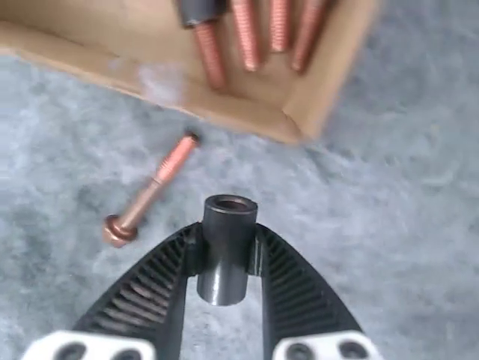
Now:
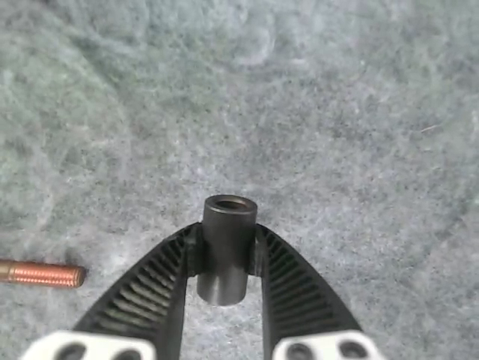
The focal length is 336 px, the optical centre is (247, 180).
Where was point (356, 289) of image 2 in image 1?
[455, 327]
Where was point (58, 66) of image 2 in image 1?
[285, 162]
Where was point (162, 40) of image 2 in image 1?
[370, 155]
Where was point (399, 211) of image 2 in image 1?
out of view
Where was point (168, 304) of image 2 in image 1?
on the gripper
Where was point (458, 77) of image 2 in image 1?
out of view
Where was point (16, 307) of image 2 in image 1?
[204, 314]
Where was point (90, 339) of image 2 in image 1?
on the gripper
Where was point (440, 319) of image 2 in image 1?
out of view
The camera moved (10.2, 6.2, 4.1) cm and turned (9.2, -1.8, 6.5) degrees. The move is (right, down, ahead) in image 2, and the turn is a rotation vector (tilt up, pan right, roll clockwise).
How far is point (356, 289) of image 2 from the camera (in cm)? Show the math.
In image 1: (455, 327)
Lens distortion: small
With the camera's turn undone = (455, 327) rotated by (-9.2, 1.8, -6.5) degrees = (509, 372)
Disparity in x = 509 - 356 = 153 px
Pixels from centre = 509 - 247 = 262 px
Depth = (focal length × move right - pixels from centre × move ahead) / disparity = (336 × 10.2 - 262 × 4.1) / 153 = (3427.2 - 1074.2) / 153 = 2353 / 153 = 15.4 cm
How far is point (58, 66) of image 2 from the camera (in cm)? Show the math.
In image 1: (285, 162)
Lens distortion: small
With the camera's turn undone = (285, 162) rotated by (-9.2, 1.8, -6.5) degrees = (297, 211)
Disparity in x = 297 - 58 = 239 px
Pixels from centre = 297 - 247 = 50 px
Depth = (focal length × move right - pixels from centre × move ahead) / disparity = (336 × 10.2 - 50 × 4.1) / 239 = (3427.2 - 205) / 239 = 3222.2 / 239 = 13.5 cm
